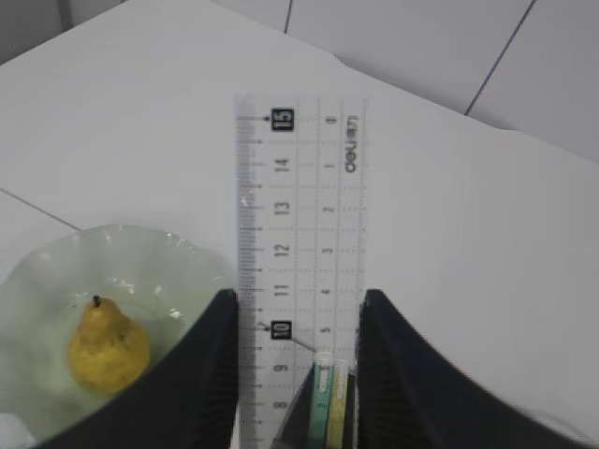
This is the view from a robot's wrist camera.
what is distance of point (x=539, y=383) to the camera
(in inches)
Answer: 20.7 inches
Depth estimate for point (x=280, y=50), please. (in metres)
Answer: 0.903 metres
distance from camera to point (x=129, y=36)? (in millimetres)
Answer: 832 millimetres
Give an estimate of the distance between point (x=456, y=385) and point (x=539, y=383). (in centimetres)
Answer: 54.1 centimetres
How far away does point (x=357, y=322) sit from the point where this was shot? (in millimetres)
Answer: 120 millimetres
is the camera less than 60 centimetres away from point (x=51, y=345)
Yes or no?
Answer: Yes
